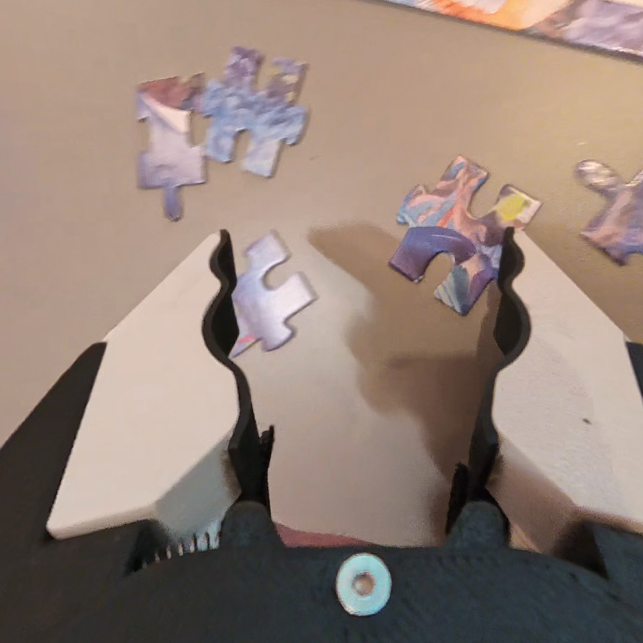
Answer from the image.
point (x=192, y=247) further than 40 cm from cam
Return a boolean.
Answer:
false
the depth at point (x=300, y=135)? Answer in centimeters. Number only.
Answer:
17.0
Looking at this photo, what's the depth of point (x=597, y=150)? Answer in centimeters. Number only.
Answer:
13.0
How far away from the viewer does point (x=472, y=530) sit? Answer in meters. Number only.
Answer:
0.059
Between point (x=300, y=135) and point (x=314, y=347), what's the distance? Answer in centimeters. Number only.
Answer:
8.4
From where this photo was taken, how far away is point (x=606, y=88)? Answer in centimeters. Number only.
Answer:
12.6
